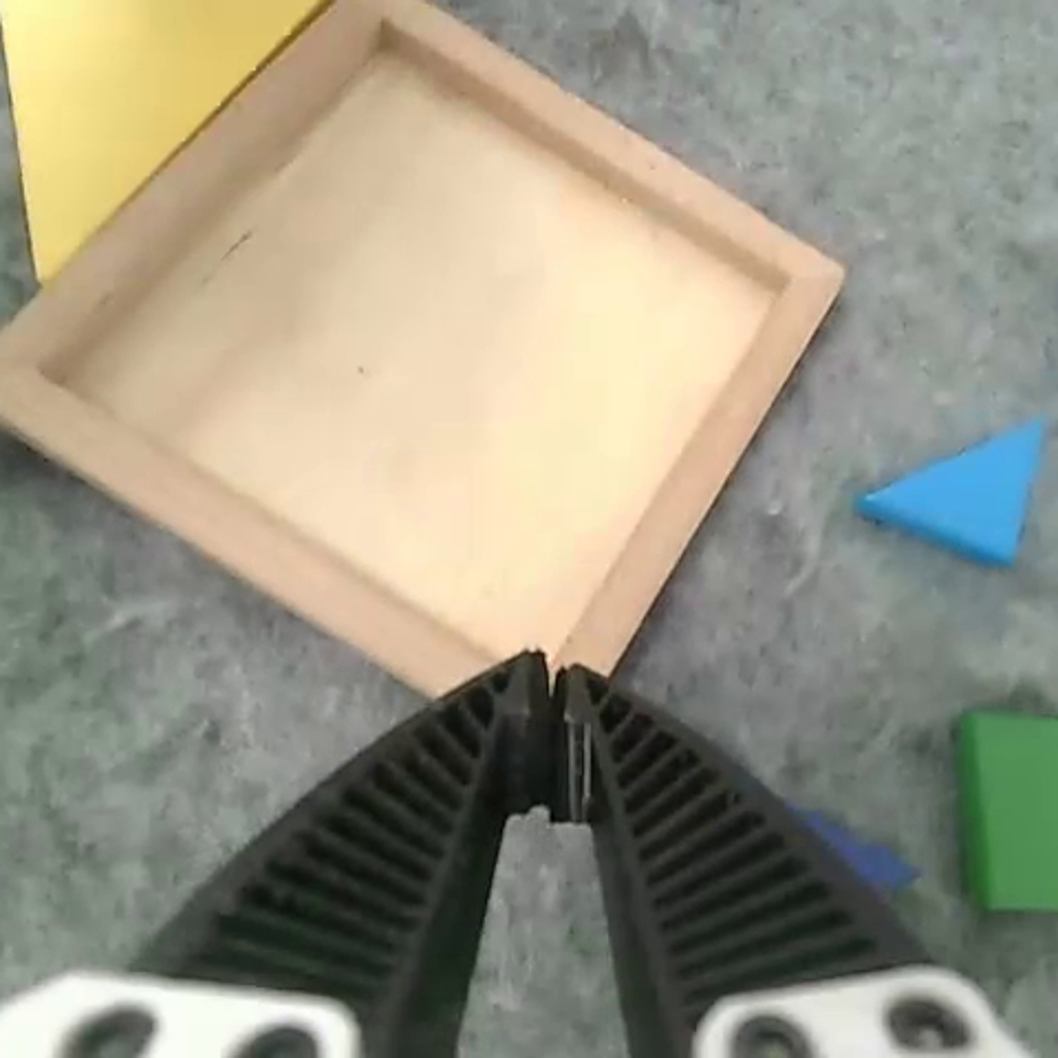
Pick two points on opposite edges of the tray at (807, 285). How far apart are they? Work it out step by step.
Physical size ≈ 12.3 cm
Edge pixels: (155, 175), (700, 521)
Apparent size = √((700 − 155)² + (521 − 175)²) = 646 px
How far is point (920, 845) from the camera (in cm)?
18.5
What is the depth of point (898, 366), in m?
0.214
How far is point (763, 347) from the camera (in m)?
0.205
